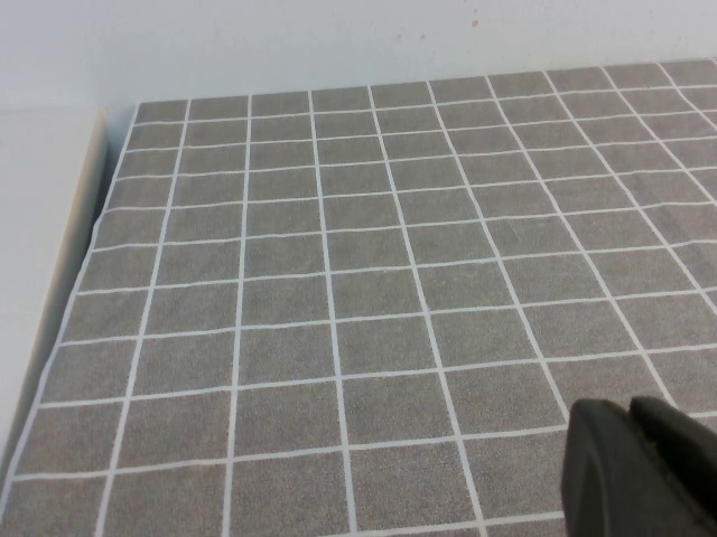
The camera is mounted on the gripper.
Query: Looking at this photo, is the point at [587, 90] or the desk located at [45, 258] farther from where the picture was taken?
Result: The point at [587, 90].
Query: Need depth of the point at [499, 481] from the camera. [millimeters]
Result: Approx. 285 mm.
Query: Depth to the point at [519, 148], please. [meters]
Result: Approx. 0.49 m.
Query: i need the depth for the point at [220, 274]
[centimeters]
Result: Approx. 40 cm.
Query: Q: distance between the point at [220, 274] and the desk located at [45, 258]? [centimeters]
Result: Approx. 11 cm.
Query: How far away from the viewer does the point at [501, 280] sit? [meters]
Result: Approx. 0.38 m.
